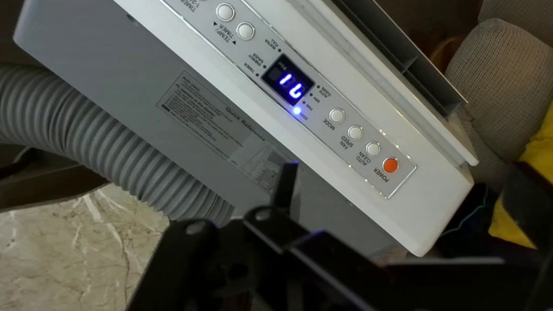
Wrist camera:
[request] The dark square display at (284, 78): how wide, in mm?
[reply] 40 mm
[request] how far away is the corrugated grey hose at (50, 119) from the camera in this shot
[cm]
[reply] 56.3 cm
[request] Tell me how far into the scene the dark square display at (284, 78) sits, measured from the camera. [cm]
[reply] 35.3 cm
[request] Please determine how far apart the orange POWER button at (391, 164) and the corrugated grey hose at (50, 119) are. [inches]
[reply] 20.0 in
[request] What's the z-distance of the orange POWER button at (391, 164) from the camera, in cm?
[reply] 38.8 cm
